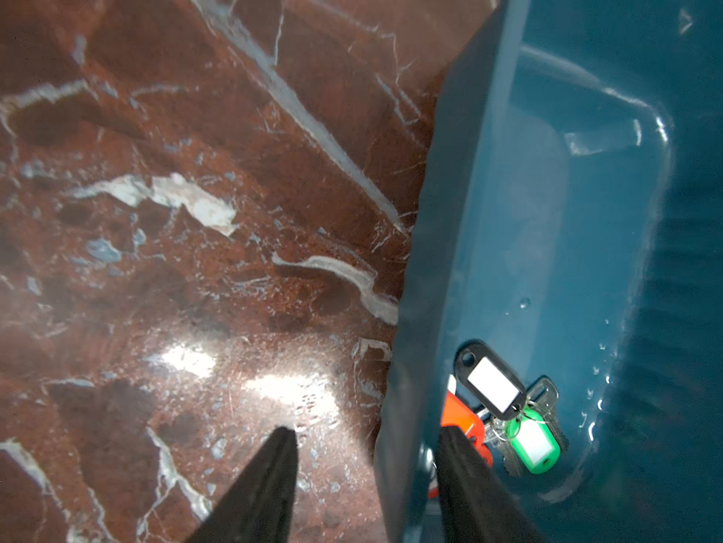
**Determine whether the red tag near (x=459, y=413) is positioned at a distance of less than 10 cm from the camera. (yes/no)**
no

**Now determine: the spot at pixel (x=28, y=140) or the spot at pixel (x=700, y=87), which is farther from the camera?**
the spot at pixel (x=700, y=87)

**Are the camera and the spot at pixel (x=197, y=390) separated by more than 7.4 cm? (yes/no)**
yes

**If you measured straight from the spot at pixel (x=100, y=78) to the red tag near (x=459, y=413) with a ruler, what would you get? (in centimeters)**
19.9 cm

**Is the spot at pixel (x=206, y=295) or the spot at pixel (x=249, y=474) the nearer one?**
the spot at pixel (x=249, y=474)

